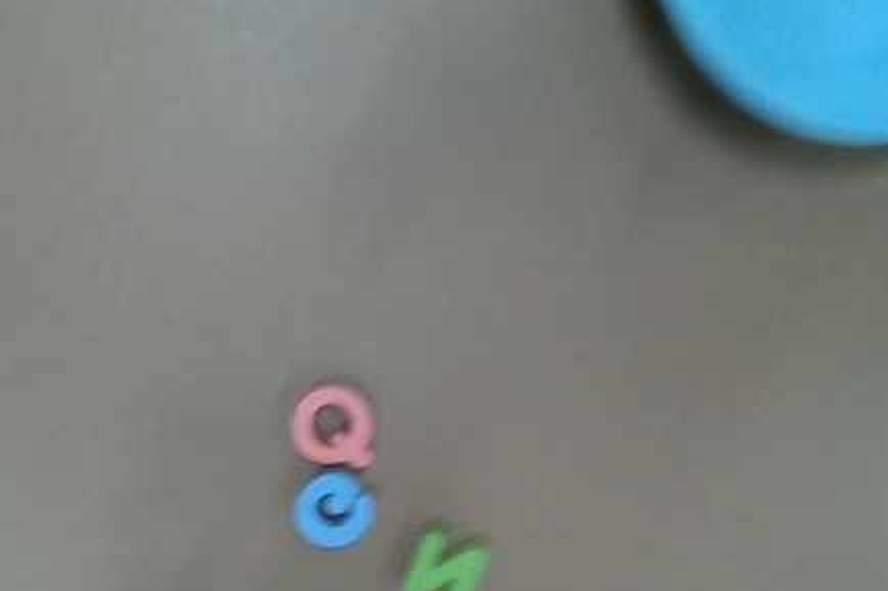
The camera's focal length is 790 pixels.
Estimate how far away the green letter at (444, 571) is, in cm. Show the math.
Real size ≈ 3.1 cm
Edge pixels: (412, 560), (477, 583)
Size in the image = √((477 - 412)² + (583 - 560)²) = 69 px
Distance from the camera = focal length × real size / size in the image = 790 × 3.1 / 69 = 35.5 cm
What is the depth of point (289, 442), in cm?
33.5
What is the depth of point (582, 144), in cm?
32.9
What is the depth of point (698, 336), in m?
0.346
